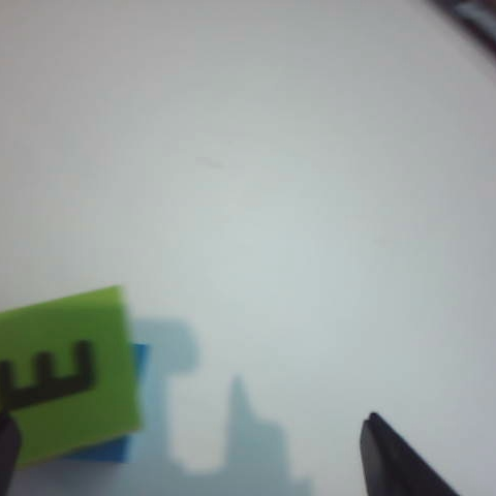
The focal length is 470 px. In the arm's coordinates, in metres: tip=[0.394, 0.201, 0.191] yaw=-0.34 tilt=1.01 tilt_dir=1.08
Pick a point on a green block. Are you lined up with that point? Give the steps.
Green block: pixel (55, 364)
Going straight down, the gripper lands at: (144, 450)
Offset right in the image ≈ -0.036 m
Offset up in the image ≈ 0.022 m
Image right, in the arm's axes = (cos(yaw), sin(yaw)) = (cos(-0.34), sin(-0.34)) = (0.943, -0.333)
Image up, in the arm's axes = (-sin(yaw), cos(yaw)) = (0.333, 0.943)
Move = offset right × image right + offset up × image up = -0.036 × (0.943, -0.333) + 0.022 × (0.333, 0.943) = (-0.027, 0.033) m
Target = tip + move = (0.394, 0.201) + (-0.027, 0.033) = (0.367, 0.234) m
Distance to move = √((-0.027)² + 0.033²) = 0.043 m
Lined up (within 0.02 m)? 0.043 ≥ 0.02, so no
